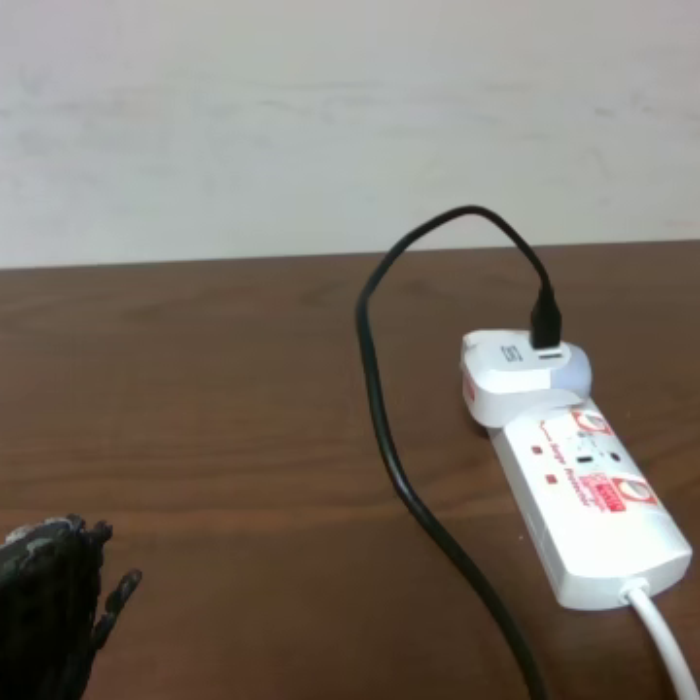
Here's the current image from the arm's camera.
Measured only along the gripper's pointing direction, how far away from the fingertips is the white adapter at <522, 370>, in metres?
Roughly 0.252 m ahead of the tips.

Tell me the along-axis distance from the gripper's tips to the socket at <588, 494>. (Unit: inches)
Still 6.7 in.

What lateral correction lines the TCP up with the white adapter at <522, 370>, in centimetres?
Looks like 6.6 cm right.

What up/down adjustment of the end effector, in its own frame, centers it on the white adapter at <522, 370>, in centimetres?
Move 9.1 cm down.

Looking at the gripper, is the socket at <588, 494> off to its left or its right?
Right for the socket at <588, 494>.

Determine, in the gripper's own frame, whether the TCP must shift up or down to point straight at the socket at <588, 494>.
It's down in the gripper's frame.

